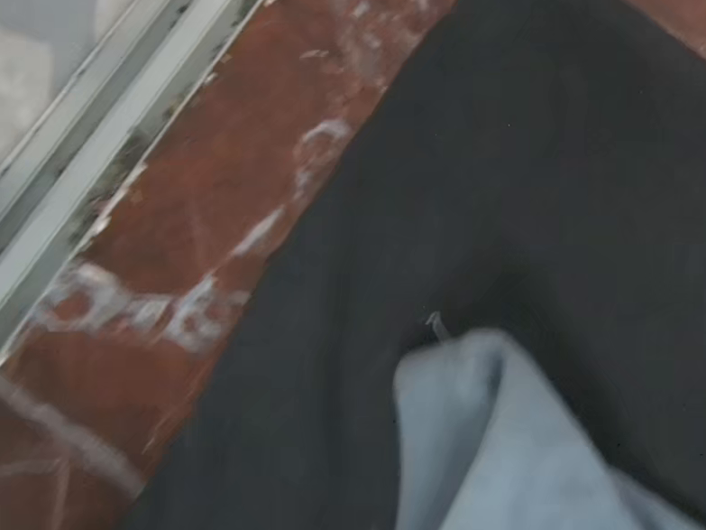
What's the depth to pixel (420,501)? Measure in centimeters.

roughly 18.3 cm

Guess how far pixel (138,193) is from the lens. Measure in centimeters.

roughly 23.7 cm

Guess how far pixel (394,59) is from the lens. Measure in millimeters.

roughly 224 mm

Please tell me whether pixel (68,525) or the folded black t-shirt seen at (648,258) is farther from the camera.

pixel (68,525)

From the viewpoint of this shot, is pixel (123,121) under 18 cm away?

no

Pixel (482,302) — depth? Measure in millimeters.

roughly 181 mm

